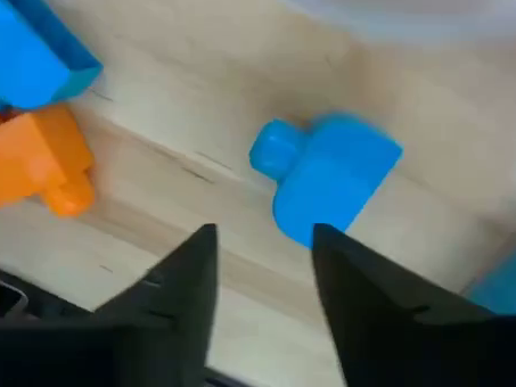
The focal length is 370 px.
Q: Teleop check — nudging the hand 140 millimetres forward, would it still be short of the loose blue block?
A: nope
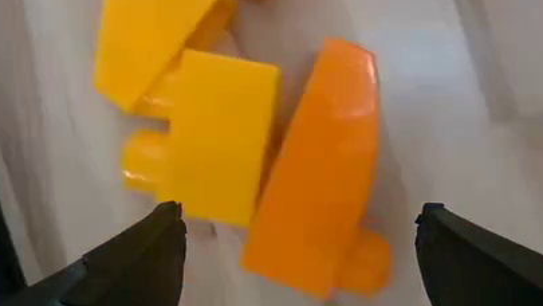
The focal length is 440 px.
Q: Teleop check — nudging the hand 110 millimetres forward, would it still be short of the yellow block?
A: nope
